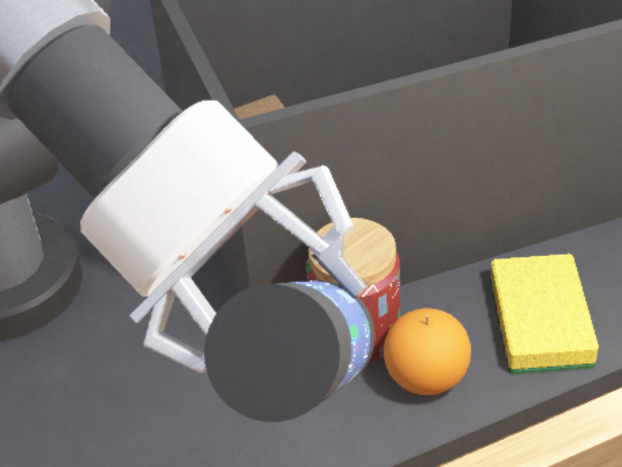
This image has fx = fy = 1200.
Operator: Estimate how far from the lens the bottle seen at column 286, row 347 is. Tell me briefly.
Robot: 52.2 centimetres or so.
Operator: Estimate how far from the lens the sponge seen at column 542, row 315 is. Tell me briefly.
Robot: 100.7 centimetres or so.
Operator: Estimate how far from the lens the spot at pixel column 402, row 255 is. Tell me briefly.
Robot: 105.6 centimetres or so.
Operator: Estimate how far from the lens the spot at pixel column 568, row 232 is. Tell me briefly.
Robot: 111.5 centimetres or so.
Operator: Estimate how far from the lens the spot at pixel column 451, row 57 is. Tell me briefly.
Robot: 125.9 centimetres or so.
